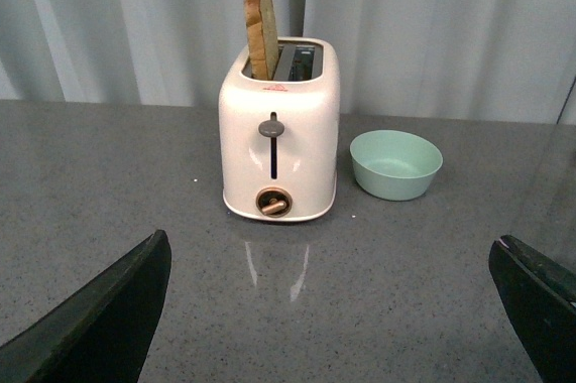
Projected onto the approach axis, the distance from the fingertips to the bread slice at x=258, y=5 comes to 36.2cm.
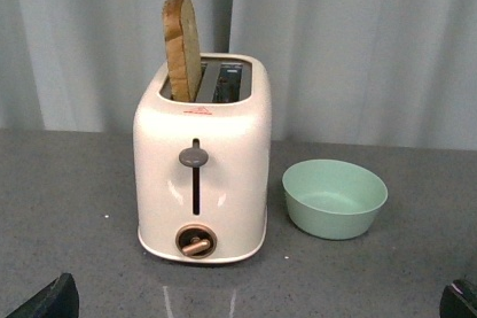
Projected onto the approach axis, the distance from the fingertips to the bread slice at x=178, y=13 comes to 36.6cm.
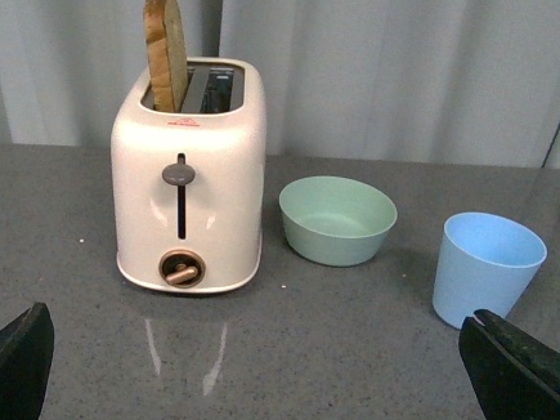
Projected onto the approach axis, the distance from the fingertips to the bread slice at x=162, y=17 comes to 36.0cm.
